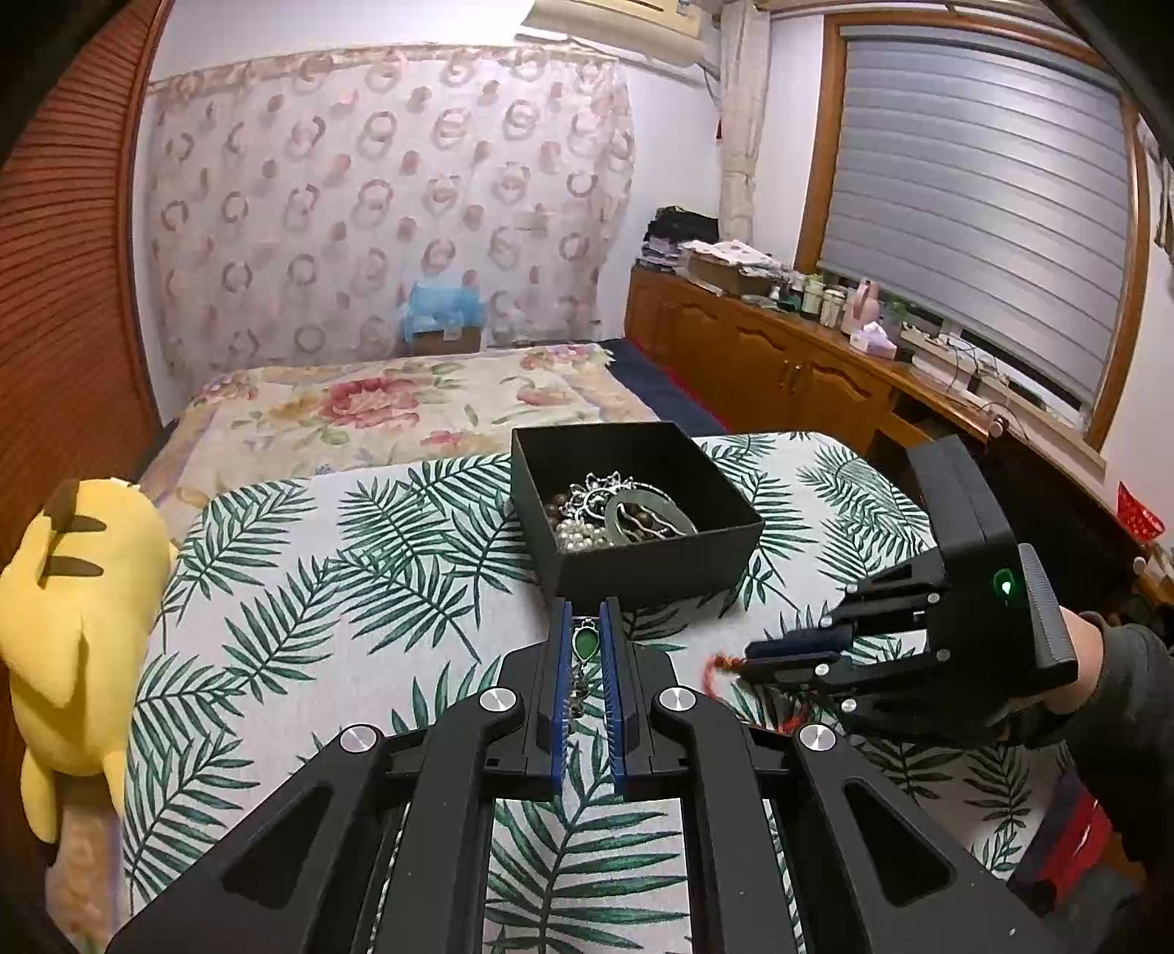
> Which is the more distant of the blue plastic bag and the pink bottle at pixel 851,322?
The blue plastic bag.
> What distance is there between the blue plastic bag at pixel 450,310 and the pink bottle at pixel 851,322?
168 centimeters.
